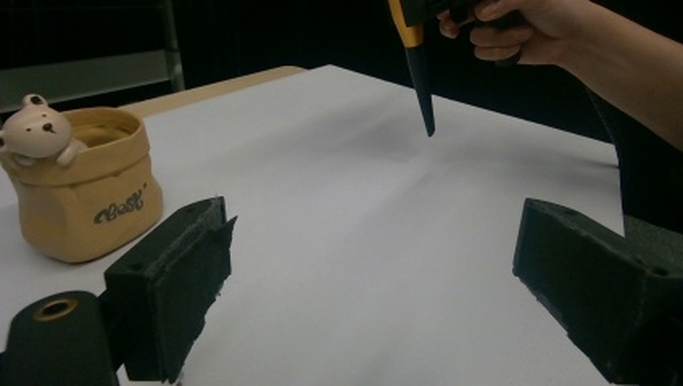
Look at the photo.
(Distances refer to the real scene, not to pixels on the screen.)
The distance separating the point at 224,102 and the point at 385,269 is roughly 35 cm.
From the lens, the point at 2,264 is about 23 cm away.
The point at 223,164 is at a depth of 35 cm.
In camera coordinates, the point at 472,143 has a depth of 45 cm.
The depth at the point at 385,269 is 26 cm.
Of the point at 224,102 and the point at 28,327, the one nearer the lens is the point at 28,327.
The distance between the lens and the point at 274,100 is 51 cm.
Measured point to point, the point at 28,327 and the point at 472,143 are 46 cm apart.
